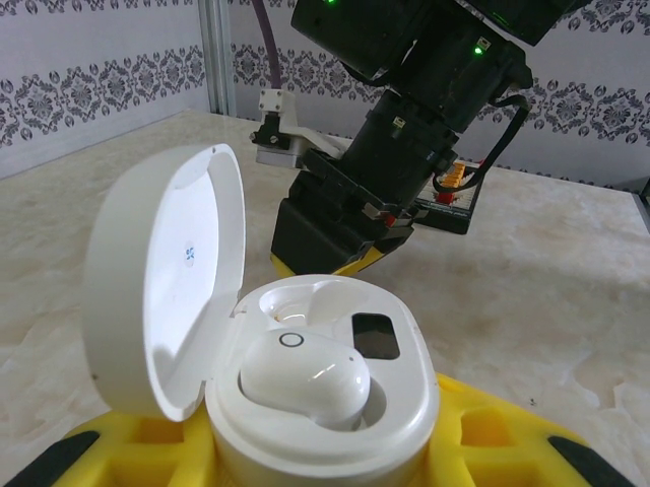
The open charging case seen at <315, 448> and the spot at <623, 436> sit about 26.5 centimeters from each other.
From the look of it, the open charging case seen at <315, 448> is 5.3 centimeters from the camera.
The spot at <140, 226> and the spot at <567, 407> differ in depth, and the closer of them is the spot at <140, 226>.
The camera is separated from the spot at <439, 112> by 23.0 centimeters.
In this photo, of the spot at <179, 79> and the spot at <276, 168>, the more distant one is the spot at <179, 79>.
The distance from the camera to the spot at <623, 436> is 23.1 centimeters.
Measured in 3D, the distance from the spot at <439, 112> to the spot at <405, 357> is 19.3 centimeters.
A straight line from the spot at <276, 168> to the spot at <140, 226> would be 49.1 centimeters long.
